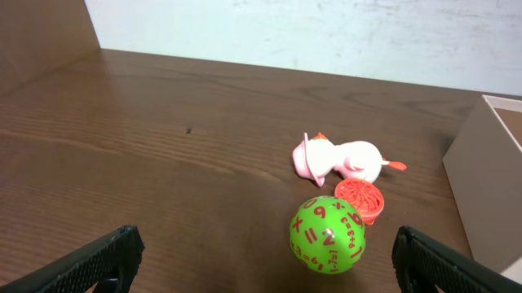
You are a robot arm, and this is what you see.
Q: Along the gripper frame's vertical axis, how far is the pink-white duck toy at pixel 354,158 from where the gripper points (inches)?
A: down: 2.8 inches
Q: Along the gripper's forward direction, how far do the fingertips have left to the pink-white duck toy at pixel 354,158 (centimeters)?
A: about 19.4 centimeters
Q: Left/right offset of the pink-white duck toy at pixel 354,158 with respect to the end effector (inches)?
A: right: 4.1 inches
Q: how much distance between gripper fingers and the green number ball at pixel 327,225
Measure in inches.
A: about 5.0 inches
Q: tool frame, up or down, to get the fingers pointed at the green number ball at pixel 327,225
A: down
